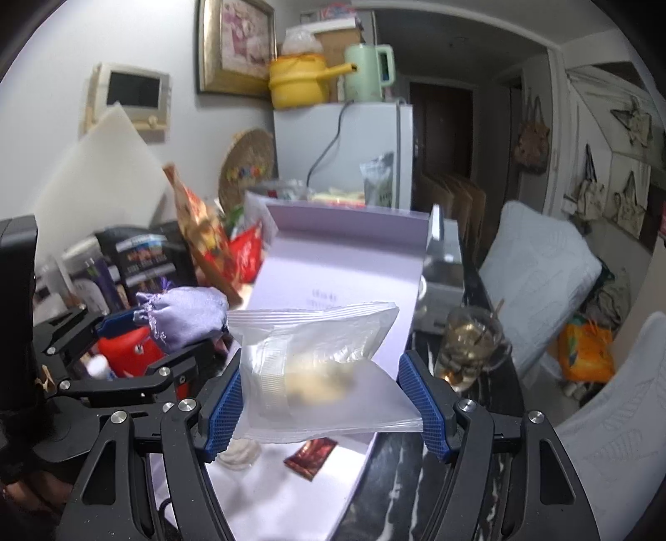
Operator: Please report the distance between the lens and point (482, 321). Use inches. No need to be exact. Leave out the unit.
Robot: 12
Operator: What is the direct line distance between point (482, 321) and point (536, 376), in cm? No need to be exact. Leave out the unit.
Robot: 126
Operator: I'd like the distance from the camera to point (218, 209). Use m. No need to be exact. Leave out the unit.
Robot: 0.62
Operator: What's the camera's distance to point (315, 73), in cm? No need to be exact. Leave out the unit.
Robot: 66
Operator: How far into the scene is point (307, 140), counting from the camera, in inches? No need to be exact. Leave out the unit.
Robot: 33
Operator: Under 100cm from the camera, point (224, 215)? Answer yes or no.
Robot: Yes
